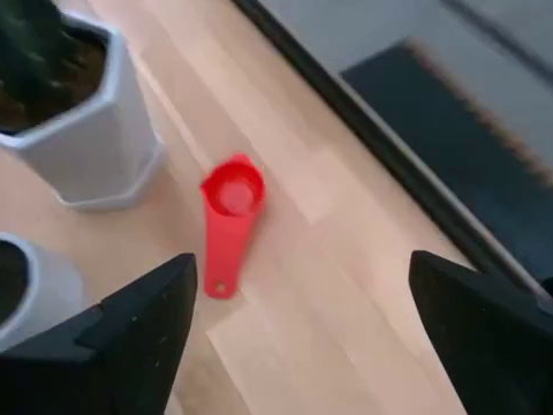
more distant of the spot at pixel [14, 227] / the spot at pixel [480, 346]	the spot at pixel [14, 227]
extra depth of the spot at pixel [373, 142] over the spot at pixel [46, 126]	13.6 cm
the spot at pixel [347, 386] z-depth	30.2 cm
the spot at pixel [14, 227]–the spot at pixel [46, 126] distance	18.1 cm
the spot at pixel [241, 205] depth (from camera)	36.3 cm
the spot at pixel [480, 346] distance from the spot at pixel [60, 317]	33.4 cm
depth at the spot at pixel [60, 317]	31.5 cm
